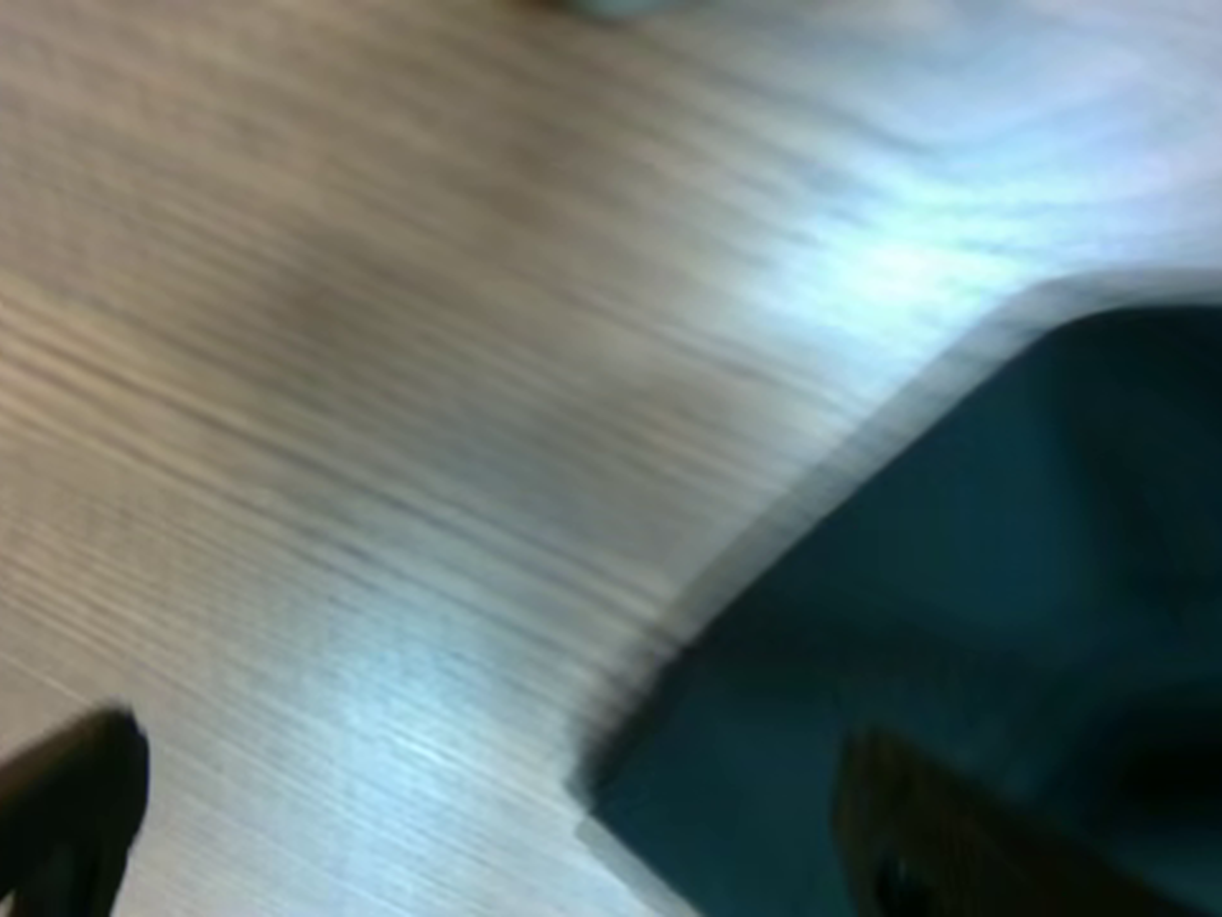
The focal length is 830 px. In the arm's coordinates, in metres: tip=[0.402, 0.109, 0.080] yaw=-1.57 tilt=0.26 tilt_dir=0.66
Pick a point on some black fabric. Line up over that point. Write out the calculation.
Black fabric: pixel (1047, 582)
Spot straight below the gripper: (555, 519)
Offset right in the picture: about 0.098 m
Offset up in the picture: about -0.006 m
Picture right, in the arm's axes = (cos(yaw), sin(yaw)) = (cos(-1.57), sin(-1.57)) = (0.001, -1.000)
Picture up, in the arm's axes = (-sin(yaw), cos(yaw)) = (1.000, 0.001)
Move = offset right * picture right + offset up * picture up = 0.098 * (0.001, -1.000) + (-0.006) * (1.000, 0.001) = (-0.006, -0.098) m
New position = tip + move = (0.402, 0.109) + (-0.006, -0.098) = (0.396, 0.011) m
Distance to move = sqrt((-0.006)^2 + (-0.098)^2) = 0.098 m
Already lined up (within 0.02 m)? 0.098 >= 0.02, so no
